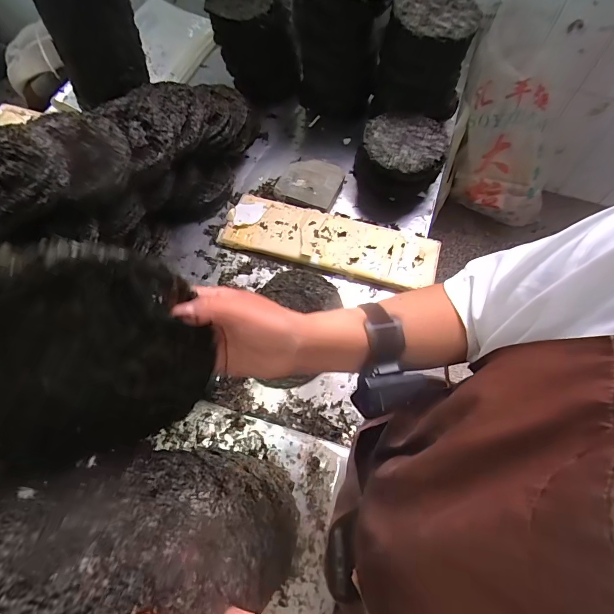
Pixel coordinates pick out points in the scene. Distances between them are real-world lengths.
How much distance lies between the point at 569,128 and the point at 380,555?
6.132ft

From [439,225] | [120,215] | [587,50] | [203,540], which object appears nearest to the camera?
[203,540]

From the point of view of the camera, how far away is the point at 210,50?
1.075 metres

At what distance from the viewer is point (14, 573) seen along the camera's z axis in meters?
0.216

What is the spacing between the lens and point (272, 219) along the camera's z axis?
904 millimetres

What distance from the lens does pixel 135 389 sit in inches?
10.89

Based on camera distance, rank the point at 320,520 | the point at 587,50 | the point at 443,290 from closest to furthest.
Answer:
the point at 443,290 → the point at 320,520 → the point at 587,50

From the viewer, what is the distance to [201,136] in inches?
32.18

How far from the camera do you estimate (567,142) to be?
5.271 ft

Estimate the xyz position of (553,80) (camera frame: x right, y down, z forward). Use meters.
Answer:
(0.873, -0.801, 1.319)

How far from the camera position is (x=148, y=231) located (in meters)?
0.835

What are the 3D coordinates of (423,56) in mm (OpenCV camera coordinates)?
(273, -585, 867)

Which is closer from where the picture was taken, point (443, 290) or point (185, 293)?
point (185, 293)

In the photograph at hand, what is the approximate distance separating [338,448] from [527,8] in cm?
125.6

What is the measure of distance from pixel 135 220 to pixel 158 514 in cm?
60.5

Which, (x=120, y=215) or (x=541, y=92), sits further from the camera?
(x=541, y=92)

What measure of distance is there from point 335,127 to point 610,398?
3.456ft

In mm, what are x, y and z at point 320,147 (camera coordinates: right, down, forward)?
(39, -450, 1053)

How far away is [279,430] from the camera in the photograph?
699 millimetres

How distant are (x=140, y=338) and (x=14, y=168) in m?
0.424

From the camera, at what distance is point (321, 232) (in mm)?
890

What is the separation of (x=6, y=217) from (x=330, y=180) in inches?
27.15

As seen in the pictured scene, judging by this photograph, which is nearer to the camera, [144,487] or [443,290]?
[144,487]
